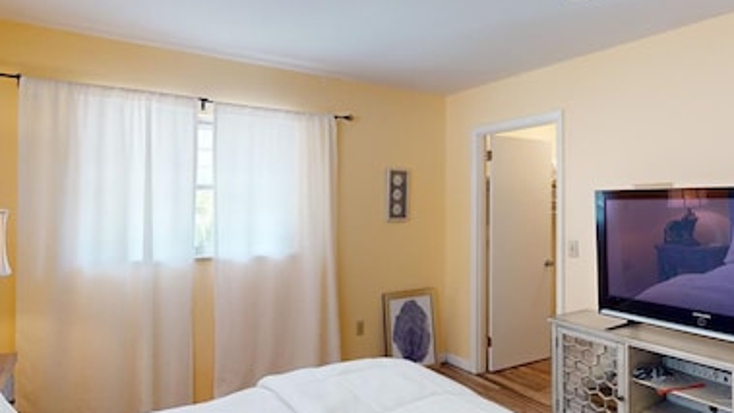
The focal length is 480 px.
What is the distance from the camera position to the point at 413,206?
406 cm

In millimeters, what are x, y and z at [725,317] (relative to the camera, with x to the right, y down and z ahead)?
(1651, 507, 2192)

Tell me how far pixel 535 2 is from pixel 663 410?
7.06ft

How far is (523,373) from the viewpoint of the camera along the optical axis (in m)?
3.92

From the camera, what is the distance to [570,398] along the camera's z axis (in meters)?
2.72

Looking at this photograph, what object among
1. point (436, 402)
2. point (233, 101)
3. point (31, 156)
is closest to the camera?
point (436, 402)

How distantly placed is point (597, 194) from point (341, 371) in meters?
1.82

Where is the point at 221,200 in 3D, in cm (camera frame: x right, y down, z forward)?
(-95, -4, 314)

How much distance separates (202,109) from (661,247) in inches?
110

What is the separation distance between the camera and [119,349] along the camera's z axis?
2.81m

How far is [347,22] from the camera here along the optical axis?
2.56 meters

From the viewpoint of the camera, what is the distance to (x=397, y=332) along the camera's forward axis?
3.88 m

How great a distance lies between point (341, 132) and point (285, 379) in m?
2.19

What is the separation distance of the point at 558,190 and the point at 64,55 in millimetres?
3177

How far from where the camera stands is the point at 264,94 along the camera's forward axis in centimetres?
333

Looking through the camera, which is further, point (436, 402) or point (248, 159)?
point (248, 159)

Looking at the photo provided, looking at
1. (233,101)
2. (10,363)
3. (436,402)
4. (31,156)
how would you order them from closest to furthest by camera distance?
(436,402)
(10,363)
(31,156)
(233,101)

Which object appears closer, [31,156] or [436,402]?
[436,402]

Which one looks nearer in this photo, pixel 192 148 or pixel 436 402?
pixel 436 402

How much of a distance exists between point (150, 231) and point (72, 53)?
3.64ft

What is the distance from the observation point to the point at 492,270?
393 centimetres

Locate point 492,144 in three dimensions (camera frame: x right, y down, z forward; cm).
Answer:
(104, -51, 392)

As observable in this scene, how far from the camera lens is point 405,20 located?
8.29ft
